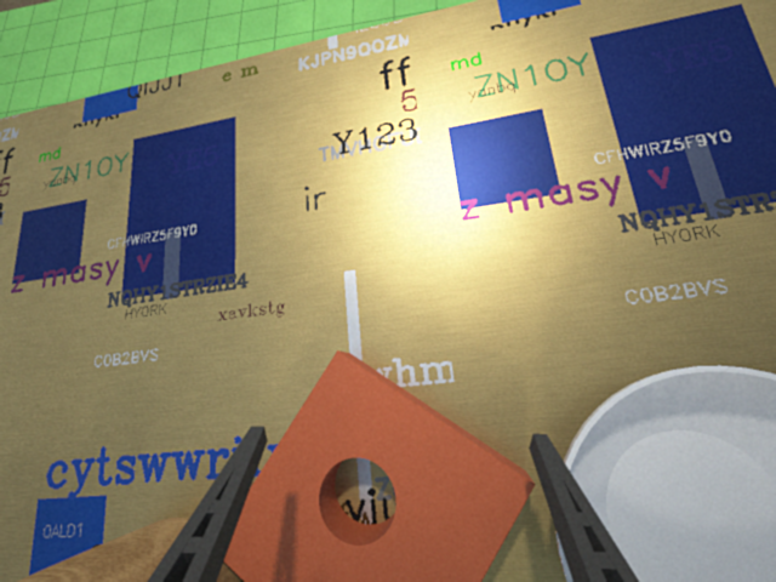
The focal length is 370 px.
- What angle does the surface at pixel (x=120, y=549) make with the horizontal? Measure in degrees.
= 88
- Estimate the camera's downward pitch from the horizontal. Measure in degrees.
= 74
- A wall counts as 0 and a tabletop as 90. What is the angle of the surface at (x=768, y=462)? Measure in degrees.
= 61
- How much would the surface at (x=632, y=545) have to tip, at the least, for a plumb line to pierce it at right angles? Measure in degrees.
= 0
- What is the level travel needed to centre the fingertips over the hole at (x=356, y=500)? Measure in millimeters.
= 36
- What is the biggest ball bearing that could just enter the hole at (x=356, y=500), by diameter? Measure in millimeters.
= 32
